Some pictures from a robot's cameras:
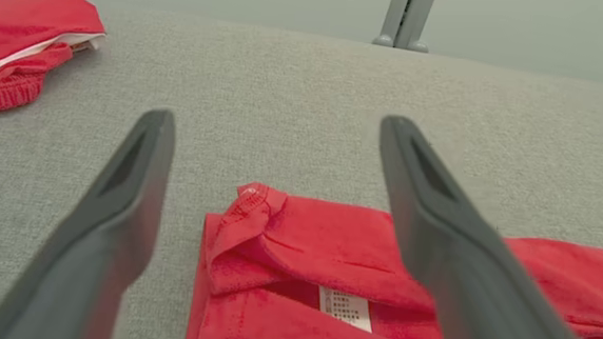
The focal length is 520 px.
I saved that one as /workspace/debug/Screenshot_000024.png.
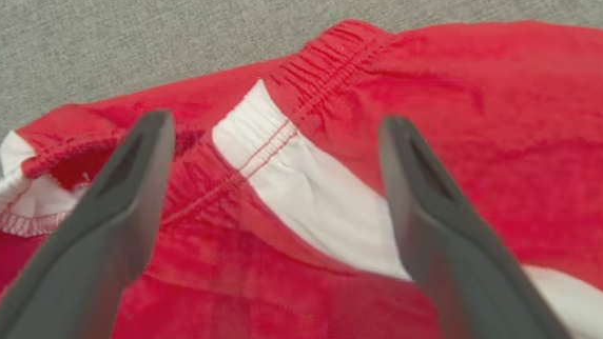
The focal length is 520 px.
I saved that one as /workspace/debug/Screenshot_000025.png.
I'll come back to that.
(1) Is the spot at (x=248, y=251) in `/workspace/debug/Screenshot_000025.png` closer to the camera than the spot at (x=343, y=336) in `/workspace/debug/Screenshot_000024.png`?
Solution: Yes
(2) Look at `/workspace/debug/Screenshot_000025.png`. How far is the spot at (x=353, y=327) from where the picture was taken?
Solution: 15.3 cm
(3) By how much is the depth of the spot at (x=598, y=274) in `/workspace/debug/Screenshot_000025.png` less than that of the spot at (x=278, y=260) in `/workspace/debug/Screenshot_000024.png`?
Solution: 12.0 cm
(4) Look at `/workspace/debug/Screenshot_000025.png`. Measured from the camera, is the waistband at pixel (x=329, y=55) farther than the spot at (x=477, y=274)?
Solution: Yes
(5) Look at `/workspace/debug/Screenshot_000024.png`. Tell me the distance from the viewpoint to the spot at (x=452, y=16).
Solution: 95.7 cm
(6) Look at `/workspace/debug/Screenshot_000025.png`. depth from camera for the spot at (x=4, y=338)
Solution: 6.1 cm
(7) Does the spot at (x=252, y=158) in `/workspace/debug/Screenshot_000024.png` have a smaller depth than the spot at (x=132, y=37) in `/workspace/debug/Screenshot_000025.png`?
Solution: No
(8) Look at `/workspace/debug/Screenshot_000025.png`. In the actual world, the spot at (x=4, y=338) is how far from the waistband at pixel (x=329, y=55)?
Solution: 11.6 cm
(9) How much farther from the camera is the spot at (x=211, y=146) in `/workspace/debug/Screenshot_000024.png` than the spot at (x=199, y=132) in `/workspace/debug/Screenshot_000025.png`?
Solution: 19.4 cm
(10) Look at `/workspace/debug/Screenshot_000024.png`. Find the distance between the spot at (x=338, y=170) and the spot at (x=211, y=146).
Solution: 8.9 cm
